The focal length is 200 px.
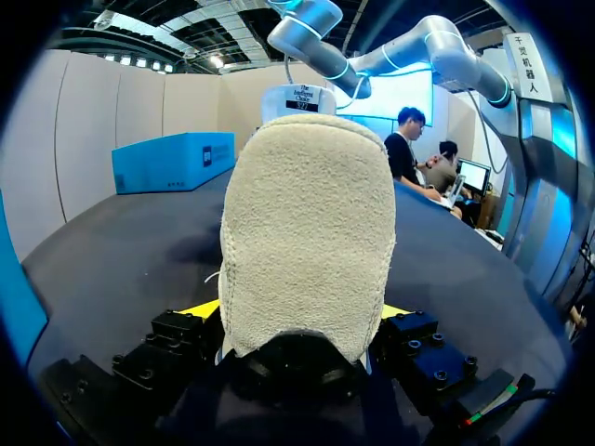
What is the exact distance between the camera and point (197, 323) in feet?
0.223

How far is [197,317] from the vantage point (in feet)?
0.239

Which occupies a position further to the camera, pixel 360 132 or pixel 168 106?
pixel 168 106

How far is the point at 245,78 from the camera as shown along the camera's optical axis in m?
2.013

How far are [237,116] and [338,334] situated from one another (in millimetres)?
2782

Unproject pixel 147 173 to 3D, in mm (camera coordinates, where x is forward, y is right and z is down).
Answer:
(387, -382, -140)

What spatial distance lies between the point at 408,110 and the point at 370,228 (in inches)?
65.18

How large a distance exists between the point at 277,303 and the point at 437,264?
0.742ft

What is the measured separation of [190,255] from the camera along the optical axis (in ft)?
0.631

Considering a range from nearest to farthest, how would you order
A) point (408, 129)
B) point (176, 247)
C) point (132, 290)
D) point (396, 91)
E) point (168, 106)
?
1. point (132, 290)
2. point (176, 247)
3. point (408, 129)
4. point (396, 91)
5. point (168, 106)

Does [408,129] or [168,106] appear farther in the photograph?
[168,106]

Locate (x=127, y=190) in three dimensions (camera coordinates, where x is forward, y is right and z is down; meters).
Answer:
(0.406, -0.483, -0.106)

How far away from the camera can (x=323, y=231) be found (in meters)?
0.062

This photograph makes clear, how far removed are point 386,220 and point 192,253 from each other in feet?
0.659

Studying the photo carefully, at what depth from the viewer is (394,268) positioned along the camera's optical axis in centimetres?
19.1

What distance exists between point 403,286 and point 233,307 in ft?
0.536

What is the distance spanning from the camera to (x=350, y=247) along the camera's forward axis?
6.2cm

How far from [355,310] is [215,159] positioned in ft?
1.943

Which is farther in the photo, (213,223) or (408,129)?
(408,129)

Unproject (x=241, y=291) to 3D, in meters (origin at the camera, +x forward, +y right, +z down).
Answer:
(0.065, -0.019, 0.022)

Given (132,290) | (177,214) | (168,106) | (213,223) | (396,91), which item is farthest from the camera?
(168,106)

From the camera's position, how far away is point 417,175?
1.355m

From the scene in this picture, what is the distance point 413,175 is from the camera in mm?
1219
